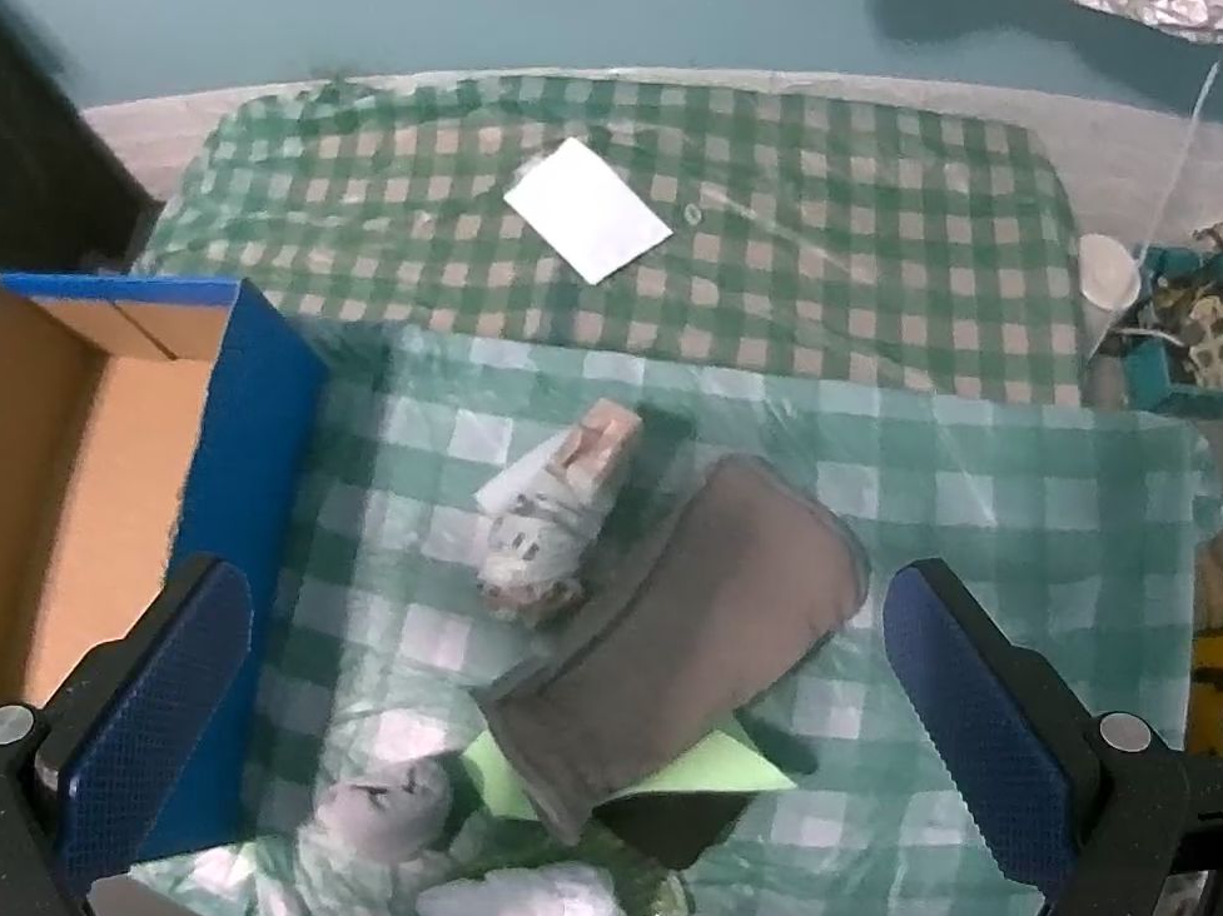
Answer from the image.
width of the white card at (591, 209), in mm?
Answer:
118 mm
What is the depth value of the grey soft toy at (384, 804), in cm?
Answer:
About 31.2 cm.
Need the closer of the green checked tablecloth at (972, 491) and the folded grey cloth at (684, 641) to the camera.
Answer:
It looks like the folded grey cloth is nearer.
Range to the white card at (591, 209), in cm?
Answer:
About 88.0 cm.
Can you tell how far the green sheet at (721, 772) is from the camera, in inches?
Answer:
It's roughly 11.9 in from the lens.
